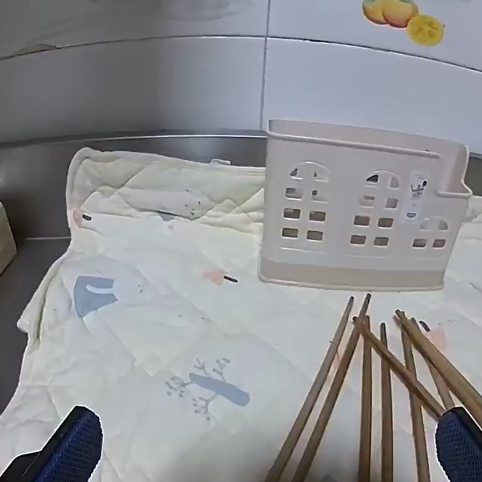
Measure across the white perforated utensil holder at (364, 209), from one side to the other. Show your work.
Actual size ≈ 14.6 cm
Edges: (359, 289), (372, 129)
Size in pixels = √((372 - 359)² + (289 - 129)²) = 161 px
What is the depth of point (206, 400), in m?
0.261
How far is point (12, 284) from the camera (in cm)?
36.0
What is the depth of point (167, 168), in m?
0.383
